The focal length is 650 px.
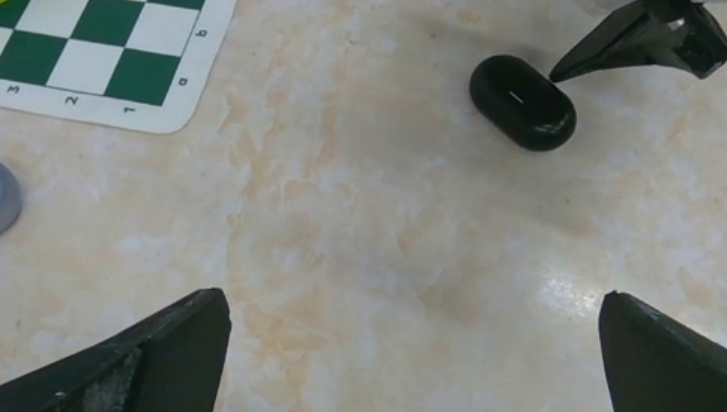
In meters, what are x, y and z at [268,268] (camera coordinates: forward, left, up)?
(0.345, 0.049, -0.033)

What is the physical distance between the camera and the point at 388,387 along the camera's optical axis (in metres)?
0.313

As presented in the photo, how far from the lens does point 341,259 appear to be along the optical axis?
34.4 cm

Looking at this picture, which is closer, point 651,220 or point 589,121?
point 651,220

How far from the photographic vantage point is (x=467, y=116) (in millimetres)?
378

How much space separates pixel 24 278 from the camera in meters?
0.351

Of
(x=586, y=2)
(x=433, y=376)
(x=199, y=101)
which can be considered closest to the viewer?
(x=586, y=2)

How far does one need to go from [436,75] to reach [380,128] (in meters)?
0.050

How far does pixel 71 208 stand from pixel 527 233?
0.250m

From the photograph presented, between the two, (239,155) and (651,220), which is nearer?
(651,220)

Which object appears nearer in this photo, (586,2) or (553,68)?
(586,2)

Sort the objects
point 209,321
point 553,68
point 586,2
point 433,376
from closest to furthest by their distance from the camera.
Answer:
point 209,321
point 586,2
point 433,376
point 553,68

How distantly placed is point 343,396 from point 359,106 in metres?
0.167

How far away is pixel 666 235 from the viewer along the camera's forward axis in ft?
1.110

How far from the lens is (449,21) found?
1.343ft

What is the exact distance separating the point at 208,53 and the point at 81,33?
0.083 metres

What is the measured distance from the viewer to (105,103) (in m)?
0.395

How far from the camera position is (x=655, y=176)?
0.354 metres

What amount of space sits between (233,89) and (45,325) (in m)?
0.165

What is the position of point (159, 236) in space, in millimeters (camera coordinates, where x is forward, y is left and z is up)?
(356, 109, -17)

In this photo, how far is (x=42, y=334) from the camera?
1.105 feet

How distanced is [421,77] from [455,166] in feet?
0.208

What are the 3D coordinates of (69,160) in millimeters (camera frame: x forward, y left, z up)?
(381, 166, 26)
